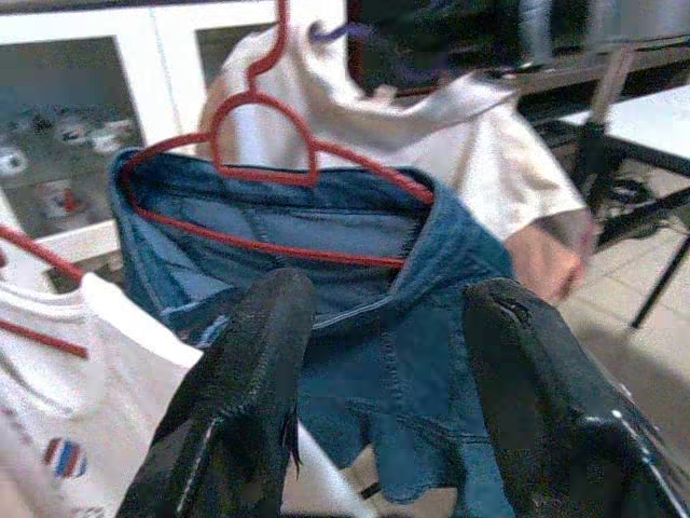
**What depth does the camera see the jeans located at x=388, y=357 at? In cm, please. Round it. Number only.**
36

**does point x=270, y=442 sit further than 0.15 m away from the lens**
nope

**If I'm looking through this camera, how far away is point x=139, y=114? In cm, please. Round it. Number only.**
75

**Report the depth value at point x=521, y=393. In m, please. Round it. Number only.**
0.07

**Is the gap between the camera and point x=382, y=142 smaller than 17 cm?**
nope

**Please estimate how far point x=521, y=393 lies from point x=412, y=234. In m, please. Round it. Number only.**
0.22

